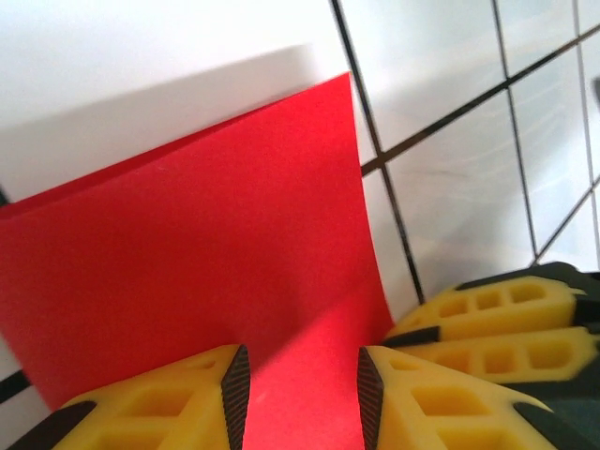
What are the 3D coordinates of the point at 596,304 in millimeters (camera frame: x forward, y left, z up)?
(105, -85, -22)

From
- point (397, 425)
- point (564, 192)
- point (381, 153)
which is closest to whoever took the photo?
point (397, 425)

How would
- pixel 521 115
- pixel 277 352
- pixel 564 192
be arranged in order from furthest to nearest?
pixel 564 192 → pixel 521 115 → pixel 277 352

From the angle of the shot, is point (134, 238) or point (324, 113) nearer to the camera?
point (134, 238)

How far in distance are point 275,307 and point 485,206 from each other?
0.395ft

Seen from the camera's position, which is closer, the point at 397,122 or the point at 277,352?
the point at 277,352

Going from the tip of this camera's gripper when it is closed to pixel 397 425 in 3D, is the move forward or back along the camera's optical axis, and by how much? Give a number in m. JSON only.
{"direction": "back", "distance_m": 0.033}

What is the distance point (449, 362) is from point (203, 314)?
0.237 feet

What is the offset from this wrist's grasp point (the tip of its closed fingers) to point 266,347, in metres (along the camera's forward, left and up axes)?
(0.008, 0.010, 0.001)

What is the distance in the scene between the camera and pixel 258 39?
9.7 cm

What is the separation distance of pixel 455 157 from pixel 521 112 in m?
0.07

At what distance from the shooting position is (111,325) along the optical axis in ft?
0.25

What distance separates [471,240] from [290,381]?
0.11 metres

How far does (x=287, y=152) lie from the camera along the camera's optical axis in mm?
100

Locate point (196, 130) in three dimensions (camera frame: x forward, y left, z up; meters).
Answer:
(0.088, 0.024, 0.023)

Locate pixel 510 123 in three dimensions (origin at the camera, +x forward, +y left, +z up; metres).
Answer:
(0.182, -0.105, 0.051)

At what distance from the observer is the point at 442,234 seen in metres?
0.15

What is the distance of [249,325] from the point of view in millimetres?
98

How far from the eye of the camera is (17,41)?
0.07 meters

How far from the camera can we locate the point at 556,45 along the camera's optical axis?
0.21 m

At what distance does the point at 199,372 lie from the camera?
7.4 cm

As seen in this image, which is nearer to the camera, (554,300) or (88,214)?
(88,214)

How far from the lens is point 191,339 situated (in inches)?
3.47

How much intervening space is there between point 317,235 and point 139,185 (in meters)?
0.05

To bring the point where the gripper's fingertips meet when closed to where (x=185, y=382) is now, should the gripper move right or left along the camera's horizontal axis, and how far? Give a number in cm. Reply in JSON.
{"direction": "left", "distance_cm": 2.3}

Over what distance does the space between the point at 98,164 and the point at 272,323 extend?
0.06 m

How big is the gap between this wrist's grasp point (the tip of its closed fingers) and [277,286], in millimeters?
21
